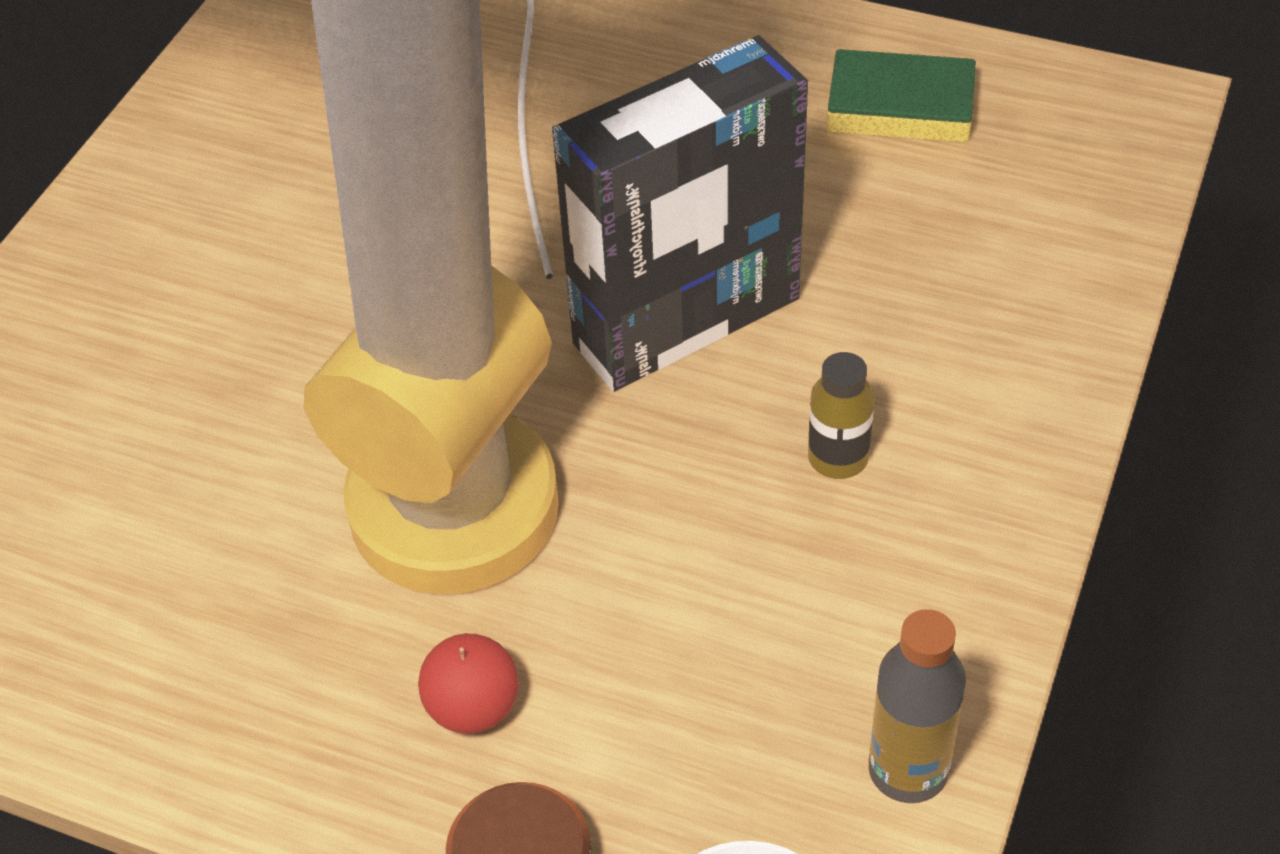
1. Please compute the straight-line distance between the bottle at pixel (x=841, y=417) and point (x=778, y=756). Report lengths in metres. Round it. Just the number.
0.2
2. Could you estimate how far the bottle at pixel (x=841, y=417) is from the camera? Report lengths in metres. Round it. Just the number.
1.3
3. the box at pixel (x=683, y=209) or the sponge at pixel (x=901, y=95) nearer to camera
box
4. What's the distance from my viewpoint to point (x=408, y=23)? Report lengths in metres. Round it. Just the number.
0.9
